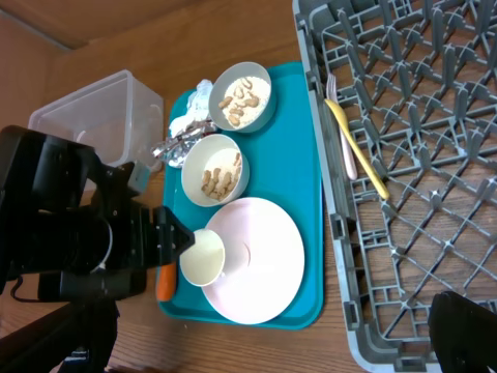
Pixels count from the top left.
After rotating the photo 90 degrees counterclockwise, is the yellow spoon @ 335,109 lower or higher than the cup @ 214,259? higher
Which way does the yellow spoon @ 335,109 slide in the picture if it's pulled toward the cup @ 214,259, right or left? left
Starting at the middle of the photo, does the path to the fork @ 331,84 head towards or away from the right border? towards
